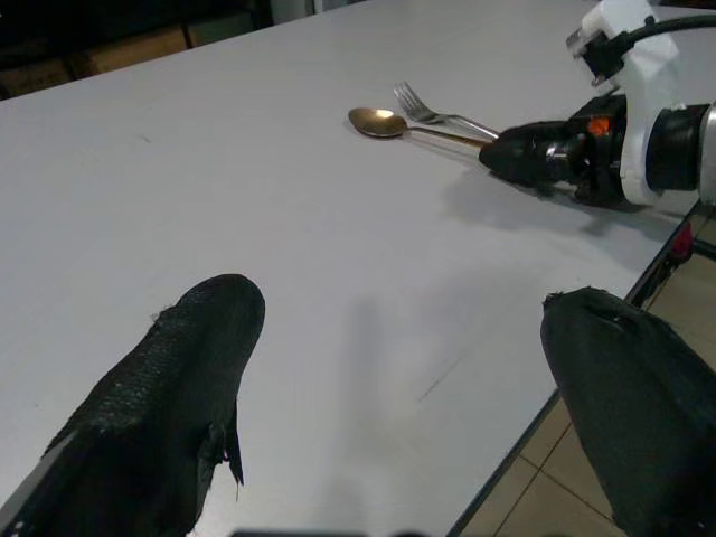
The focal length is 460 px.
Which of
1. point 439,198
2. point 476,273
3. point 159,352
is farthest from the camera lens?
point 439,198

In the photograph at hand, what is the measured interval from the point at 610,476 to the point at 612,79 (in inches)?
8.60

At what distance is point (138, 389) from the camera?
0.198 feet

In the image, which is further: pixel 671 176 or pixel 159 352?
pixel 671 176

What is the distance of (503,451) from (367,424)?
5.4 centimetres

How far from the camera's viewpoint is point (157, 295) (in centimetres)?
25.2

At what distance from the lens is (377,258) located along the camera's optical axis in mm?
263

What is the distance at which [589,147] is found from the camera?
262 millimetres

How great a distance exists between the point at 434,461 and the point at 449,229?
0.147m

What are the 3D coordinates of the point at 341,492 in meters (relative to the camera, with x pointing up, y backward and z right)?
(-0.082, -0.167, -0.007)

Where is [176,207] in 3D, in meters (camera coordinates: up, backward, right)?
(0.044, -0.320, -0.131)

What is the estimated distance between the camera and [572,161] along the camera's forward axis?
0.264m

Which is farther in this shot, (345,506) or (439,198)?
(439,198)

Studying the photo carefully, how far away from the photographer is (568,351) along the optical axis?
0.292 ft

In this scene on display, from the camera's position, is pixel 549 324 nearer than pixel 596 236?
Yes

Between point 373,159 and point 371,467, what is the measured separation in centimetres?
23.8

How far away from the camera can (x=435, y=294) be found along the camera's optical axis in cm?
23.9

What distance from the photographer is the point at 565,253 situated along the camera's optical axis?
0.839ft

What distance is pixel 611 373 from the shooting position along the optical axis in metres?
0.075

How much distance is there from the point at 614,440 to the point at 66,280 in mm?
293

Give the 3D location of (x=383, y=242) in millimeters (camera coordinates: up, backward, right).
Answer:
(16, -275, 13)

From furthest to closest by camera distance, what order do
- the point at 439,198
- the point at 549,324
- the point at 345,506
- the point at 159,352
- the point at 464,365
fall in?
the point at 439,198 → the point at 464,365 → the point at 345,506 → the point at 549,324 → the point at 159,352

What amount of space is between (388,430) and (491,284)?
10.0 centimetres
